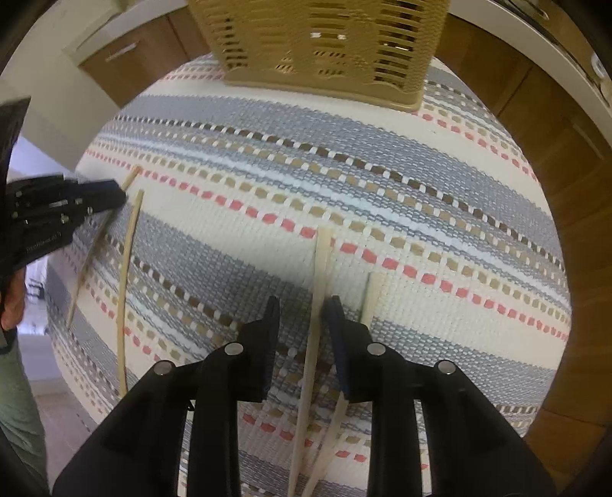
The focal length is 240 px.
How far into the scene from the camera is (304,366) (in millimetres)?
125

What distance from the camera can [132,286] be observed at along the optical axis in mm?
149

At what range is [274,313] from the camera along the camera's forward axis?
11.1 centimetres

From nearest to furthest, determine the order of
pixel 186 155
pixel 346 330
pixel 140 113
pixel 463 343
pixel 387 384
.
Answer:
pixel 387 384, pixel 346 330, pixel 463 343, pixel 186 155, pixel 140 113

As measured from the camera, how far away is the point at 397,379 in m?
0.064

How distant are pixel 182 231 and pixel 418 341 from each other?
0.172m

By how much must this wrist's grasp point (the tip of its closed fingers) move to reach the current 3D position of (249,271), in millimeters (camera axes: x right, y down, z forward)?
(-35, -23, 12)

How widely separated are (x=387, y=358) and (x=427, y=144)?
150 mm

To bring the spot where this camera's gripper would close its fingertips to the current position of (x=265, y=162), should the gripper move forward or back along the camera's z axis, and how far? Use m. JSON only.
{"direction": "forward", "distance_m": 0.027}

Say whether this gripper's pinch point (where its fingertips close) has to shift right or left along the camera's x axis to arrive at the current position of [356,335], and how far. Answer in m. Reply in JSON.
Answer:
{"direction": "right", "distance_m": 0.020}

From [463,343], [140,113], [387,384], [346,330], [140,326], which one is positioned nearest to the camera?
[387,384]

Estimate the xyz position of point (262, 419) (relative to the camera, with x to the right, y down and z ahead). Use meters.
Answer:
(-0.027, 0.109, 0.120)

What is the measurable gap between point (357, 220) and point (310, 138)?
0.229 feet

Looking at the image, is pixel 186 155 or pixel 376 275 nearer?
pixel 376 275

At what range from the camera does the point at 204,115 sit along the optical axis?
17.7 centimetres

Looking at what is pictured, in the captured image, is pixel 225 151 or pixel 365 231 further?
pixel 225 151

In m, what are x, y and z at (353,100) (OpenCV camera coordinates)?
(0.039, -0.120, 0.161)

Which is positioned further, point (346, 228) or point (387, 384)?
point (346, 228)

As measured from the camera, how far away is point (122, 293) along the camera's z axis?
14.8 centimetres

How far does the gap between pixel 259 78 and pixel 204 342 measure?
0.216m

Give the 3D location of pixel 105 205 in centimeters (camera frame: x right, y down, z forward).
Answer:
(-16.9, -3.6, 14.4)

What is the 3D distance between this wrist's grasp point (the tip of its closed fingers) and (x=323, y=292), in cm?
1.5

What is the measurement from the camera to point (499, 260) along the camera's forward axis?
4.83 inches

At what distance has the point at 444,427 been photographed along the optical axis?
0.045 metres

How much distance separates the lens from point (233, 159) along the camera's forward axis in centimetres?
16.0

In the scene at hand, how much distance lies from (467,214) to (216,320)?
0.180 metres

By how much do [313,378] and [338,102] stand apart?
0.199 metres
